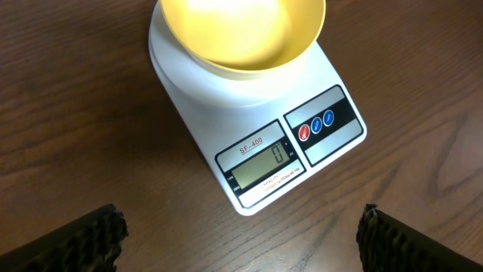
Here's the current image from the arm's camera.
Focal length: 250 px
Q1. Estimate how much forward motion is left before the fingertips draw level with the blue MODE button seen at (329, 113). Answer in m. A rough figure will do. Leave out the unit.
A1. 0.15

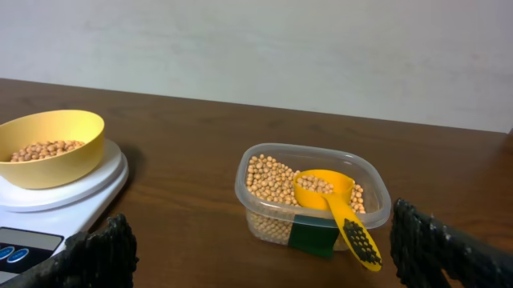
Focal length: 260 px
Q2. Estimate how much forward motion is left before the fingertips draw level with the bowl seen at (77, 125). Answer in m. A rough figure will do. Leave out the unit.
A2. 0.25

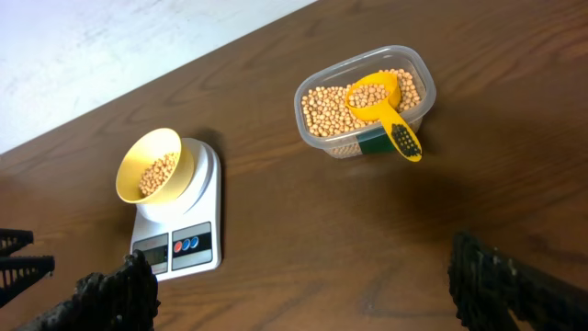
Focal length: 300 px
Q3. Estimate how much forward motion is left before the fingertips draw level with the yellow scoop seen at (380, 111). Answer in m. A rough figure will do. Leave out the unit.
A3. 0.25

